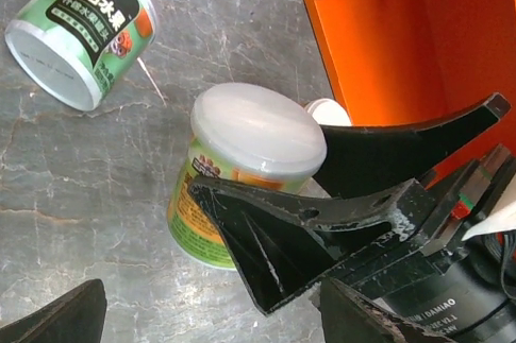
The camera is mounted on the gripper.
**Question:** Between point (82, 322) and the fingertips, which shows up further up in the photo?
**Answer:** The fingertips.

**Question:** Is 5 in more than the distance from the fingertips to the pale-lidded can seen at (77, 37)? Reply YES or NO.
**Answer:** NO.

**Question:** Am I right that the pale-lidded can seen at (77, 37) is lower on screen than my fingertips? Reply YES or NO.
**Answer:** NO.

